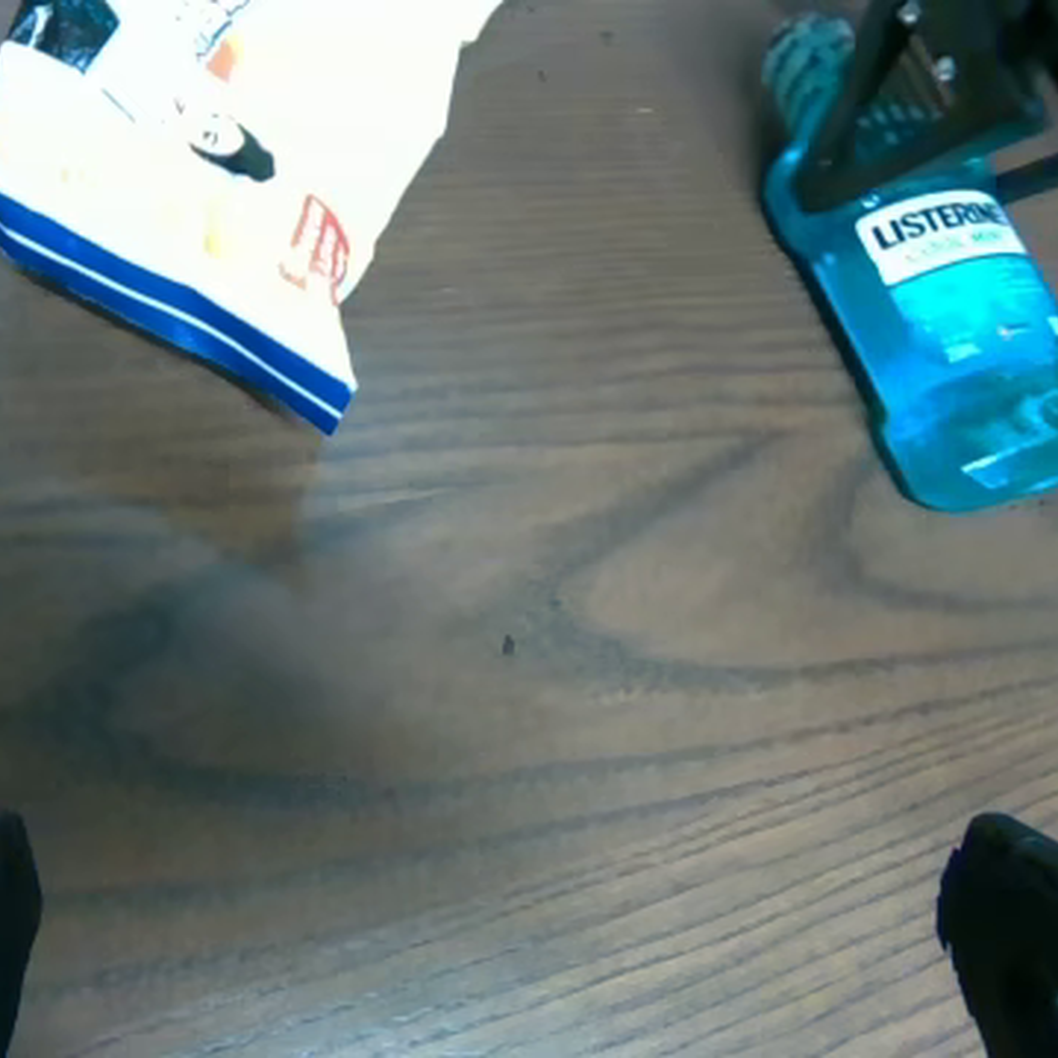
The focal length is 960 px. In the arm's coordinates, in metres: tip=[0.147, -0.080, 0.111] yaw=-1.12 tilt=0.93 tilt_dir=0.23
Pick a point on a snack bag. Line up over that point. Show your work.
Snack bag: pixel (180, 145)
Going straight down, the gripper lands at: (316, 923)
Error right in the picture ≈ -0.049 m
Error up in the picture ≈ 0.153 m
Picture right, in the arm's axes = (cos(yaw), sin(yaw)) = (cos(-1.12), sin(-1.12)) = (0.436, -0.900)
Picture up, in the arm's axes = (-sin(yaw), cos(yaw)) = (0.900, 0.436)
Move = error right × picture right + error up × picture up = -0.049 × (0.436, -0.900) + 0.153 × (0.900, 0.436) = (0.116, 0.111) m
New position = tip + move = (0.147, -0.080) + (0.116, 0.111) = (0.263, 0.031) m
Length of the move = √(0.116² + 0.111²) = 0.161 m
Lined up before the move (within 0.02 m)? 0.161 ≥ 0.02, so no
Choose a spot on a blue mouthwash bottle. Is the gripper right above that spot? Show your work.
Blue mouthwash bottle: pixel (1003, 412)
Going straight down, the gripper lands at: (316, 923)
Error right in the picture ≈ 0.178 m
Error up in the picture ≈ 0.137 m
Picture right, in the arm's axes = (cos(yaw), sin(yaw)) = (cos(-1.12), sin(-1.12)) = (0.436, -0.900)
Picture up, in the arm's axes = (-sin(yaw), cos(yaw)) = (0.900, 0.436)
Move = error right × picture right + error up × picture up = 0.178 × (0.436, -0.900) + 0.137 × (0.900, 0.436) = (0.201, -0.100) m
New position = tip + move = (0.147, -0.080) + (0.201, -0.100) = (0.348, -0.180) m
Length of the move = √(0.201² + (-0.100)²) = 0.225 m
Lined up (within 0.02 m)? 0.225 ≥ 0.02, so no
